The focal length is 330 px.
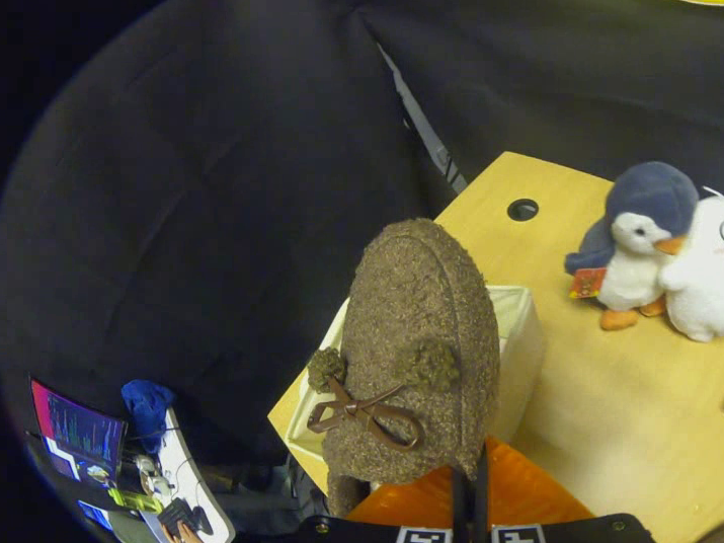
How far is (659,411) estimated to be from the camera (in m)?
0.233

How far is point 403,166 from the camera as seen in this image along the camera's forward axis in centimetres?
89.2

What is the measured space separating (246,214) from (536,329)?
0.678 meters

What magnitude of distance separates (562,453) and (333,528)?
1.193 ft

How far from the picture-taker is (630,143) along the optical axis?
0.384 metres

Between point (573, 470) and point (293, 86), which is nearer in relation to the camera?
point (573, 470)

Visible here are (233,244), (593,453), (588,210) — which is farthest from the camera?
(233,244)

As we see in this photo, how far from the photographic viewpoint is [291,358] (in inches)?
40.69

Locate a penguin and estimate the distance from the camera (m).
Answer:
(638, 244), 0.230 m

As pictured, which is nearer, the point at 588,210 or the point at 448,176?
the point at 588,210

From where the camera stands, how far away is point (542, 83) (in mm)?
443

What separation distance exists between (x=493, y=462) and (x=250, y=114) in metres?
0.765

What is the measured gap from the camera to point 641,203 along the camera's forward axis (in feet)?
0.685

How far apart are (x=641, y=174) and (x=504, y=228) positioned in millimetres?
306

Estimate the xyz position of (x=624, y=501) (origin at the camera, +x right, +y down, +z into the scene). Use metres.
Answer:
(0.271, 0.305, 0.196)

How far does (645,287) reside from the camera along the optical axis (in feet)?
0.842

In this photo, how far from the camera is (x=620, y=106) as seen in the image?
1.153ft

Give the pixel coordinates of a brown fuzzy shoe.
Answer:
(418, 357)

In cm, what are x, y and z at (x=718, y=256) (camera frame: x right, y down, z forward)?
(33.9, -3.3, 18.5)
